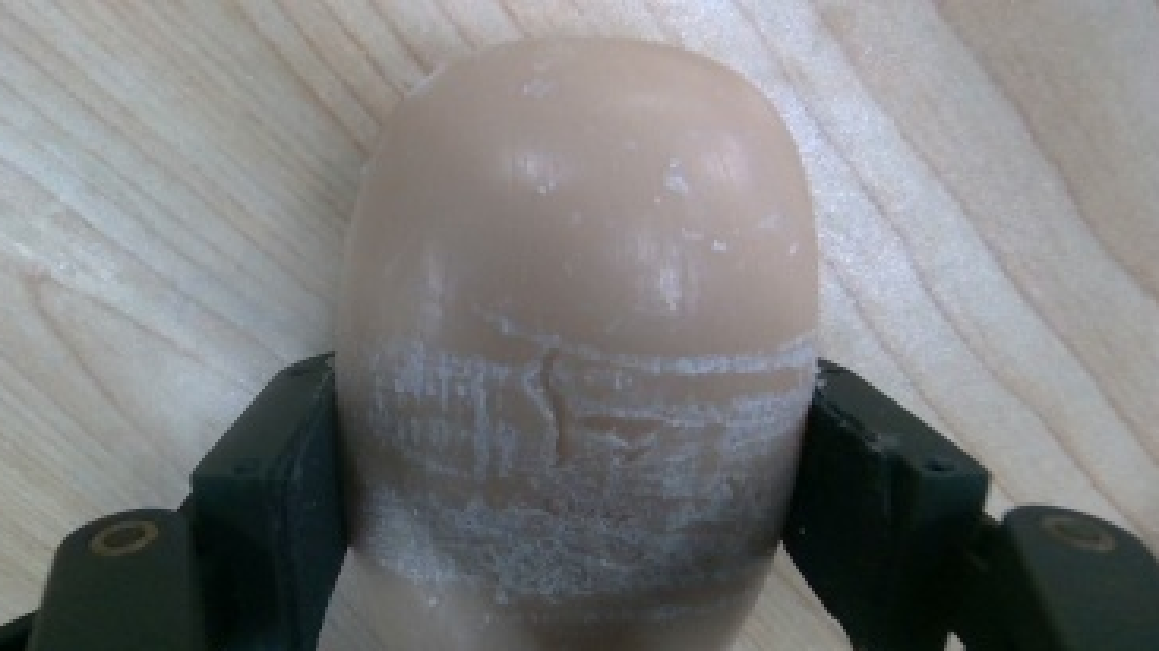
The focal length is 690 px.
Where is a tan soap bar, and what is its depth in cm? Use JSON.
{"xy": [579, 365], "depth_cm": 6.6}
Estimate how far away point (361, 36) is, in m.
0.09
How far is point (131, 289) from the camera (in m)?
0.10
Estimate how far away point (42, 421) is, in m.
0.10
